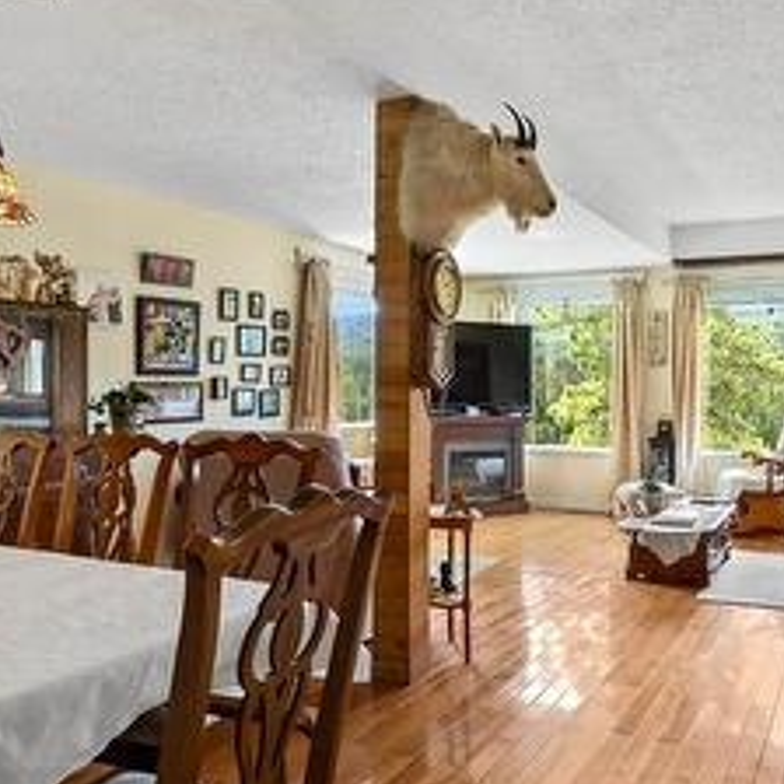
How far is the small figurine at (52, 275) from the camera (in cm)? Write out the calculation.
Endpoints: (52, 253), (52, 305)
Physical size ≈ 29.3 cm
Apparent size = 305 - 253 = 52 px
Focal length ≈ 830 px
Distance from the camera = focal length × physical size / apparent size = 830 × 29.3 / 52 = 467.7 cm
